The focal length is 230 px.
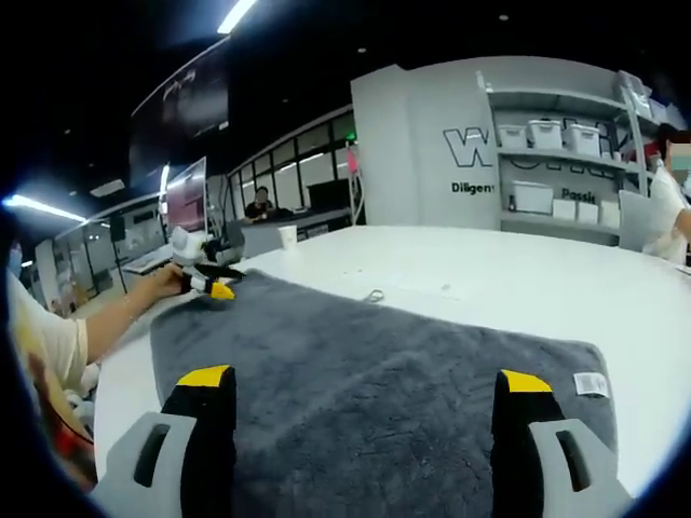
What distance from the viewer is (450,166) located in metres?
2.241

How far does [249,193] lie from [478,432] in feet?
21.128

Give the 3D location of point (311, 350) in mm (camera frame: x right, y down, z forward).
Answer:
(-56, 98, 262)

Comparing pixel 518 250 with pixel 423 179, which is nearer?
pixel 518 250

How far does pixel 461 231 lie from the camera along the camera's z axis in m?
0.831

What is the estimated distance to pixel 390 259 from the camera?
1.912 feet

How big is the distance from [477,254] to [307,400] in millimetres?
537

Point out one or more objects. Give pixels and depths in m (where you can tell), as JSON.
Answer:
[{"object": "small white care label", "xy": [588, 383]}, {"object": "towel", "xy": [367, 367], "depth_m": 0.225}]

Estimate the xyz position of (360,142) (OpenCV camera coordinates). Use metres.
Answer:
(0.031, -1.621, 2.608)

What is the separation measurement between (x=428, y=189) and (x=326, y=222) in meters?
1.281

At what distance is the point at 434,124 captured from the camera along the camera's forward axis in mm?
2143

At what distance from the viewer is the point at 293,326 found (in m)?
0.318

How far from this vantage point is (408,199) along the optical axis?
2.531 meters

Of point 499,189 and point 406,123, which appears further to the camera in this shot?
point 406,123

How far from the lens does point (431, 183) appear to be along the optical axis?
2435 mm

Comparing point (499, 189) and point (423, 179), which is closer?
point (499, 189)

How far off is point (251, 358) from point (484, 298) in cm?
35.2

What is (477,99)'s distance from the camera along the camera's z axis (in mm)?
1723
